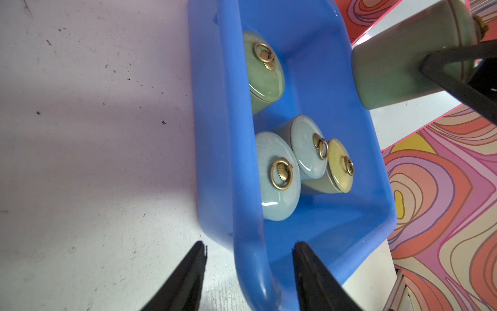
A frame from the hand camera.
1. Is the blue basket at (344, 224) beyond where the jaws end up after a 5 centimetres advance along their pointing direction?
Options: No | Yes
Yes
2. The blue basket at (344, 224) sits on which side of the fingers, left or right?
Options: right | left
right
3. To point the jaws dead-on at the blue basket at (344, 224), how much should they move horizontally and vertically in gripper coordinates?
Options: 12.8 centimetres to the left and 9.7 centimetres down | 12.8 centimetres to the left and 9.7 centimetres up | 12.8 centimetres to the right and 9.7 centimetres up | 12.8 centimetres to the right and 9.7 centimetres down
12.8 centimetres to the right and 9.7 centimetres down
